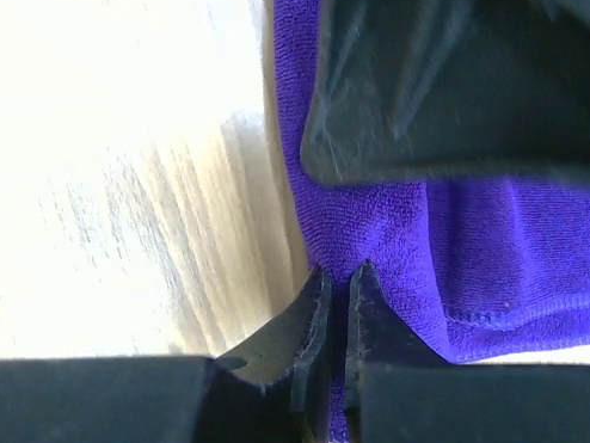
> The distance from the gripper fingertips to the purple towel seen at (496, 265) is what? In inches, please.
approx. 2.1 in
